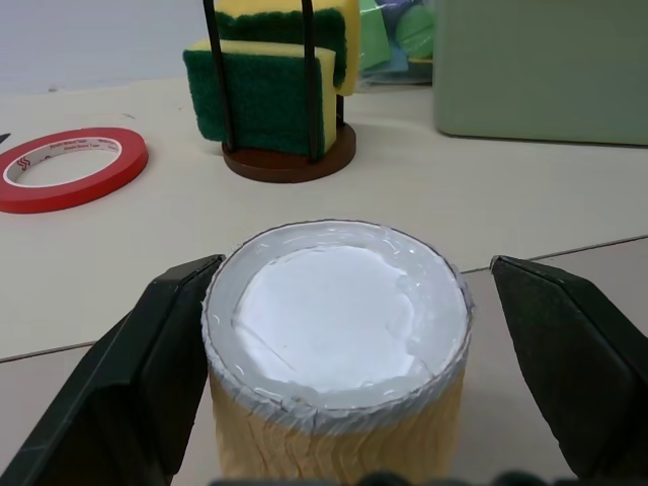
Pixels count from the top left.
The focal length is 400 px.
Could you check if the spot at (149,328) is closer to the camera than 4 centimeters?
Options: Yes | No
No

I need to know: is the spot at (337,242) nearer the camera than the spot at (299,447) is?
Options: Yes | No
No

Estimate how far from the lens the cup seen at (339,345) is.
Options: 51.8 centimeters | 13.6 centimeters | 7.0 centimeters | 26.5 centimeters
7.0 centimeters

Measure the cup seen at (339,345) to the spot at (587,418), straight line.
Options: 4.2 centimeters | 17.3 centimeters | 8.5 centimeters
4.2 centimeters

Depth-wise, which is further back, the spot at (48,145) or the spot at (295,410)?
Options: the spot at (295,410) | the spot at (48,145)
the spot at (48,145)

